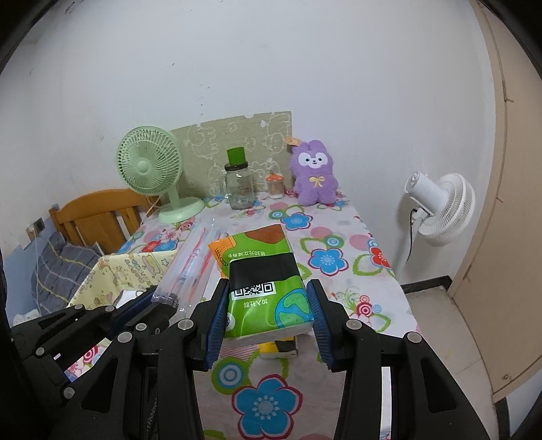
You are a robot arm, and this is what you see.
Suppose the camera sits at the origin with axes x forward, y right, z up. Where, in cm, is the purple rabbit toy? (60.0, 12.8, 21.1)
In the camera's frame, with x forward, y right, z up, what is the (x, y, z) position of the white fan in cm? (51.4, 60.5, 10.1)
